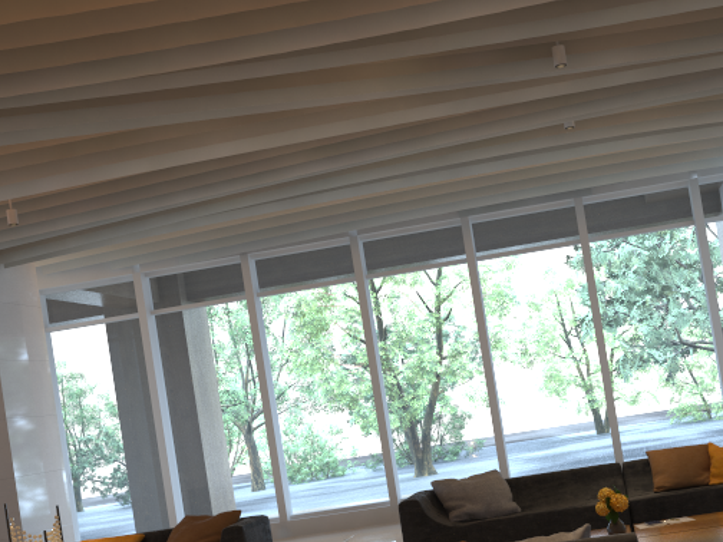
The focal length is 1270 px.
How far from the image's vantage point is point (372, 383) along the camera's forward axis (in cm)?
1538

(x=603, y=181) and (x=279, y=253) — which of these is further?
(x=279, y=253)

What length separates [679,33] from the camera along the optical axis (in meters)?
8.81

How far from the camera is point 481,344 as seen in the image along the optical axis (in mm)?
15179

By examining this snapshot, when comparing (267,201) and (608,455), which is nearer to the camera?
(267,201)

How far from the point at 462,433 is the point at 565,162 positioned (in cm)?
357

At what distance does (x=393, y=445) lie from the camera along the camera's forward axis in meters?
15.5

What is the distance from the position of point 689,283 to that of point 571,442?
7.79 ft

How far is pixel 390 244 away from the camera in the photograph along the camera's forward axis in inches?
619

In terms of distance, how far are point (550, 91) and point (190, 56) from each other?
3141 mm

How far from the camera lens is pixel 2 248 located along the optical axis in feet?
42.4

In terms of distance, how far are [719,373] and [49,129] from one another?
8.92 metres

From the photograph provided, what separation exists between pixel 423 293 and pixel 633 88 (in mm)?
5802

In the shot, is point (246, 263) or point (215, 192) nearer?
point (215, 192)

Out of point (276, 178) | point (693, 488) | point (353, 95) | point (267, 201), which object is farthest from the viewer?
point (267, 201)

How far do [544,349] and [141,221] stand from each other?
5.15 metres

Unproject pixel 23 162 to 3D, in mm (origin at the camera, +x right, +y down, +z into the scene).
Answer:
(-2617, -831, 10256)

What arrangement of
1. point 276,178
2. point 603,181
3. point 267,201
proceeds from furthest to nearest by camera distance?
point 603,181 → point 267,201 → point 276,178

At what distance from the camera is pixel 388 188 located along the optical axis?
41.7ft

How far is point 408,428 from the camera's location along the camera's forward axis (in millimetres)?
15488

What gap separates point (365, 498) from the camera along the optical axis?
15.5m

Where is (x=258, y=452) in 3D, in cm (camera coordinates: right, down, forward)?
(-127, 225, 1581)

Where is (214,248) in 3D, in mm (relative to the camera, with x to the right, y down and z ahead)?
(-1775, -259, 15750)
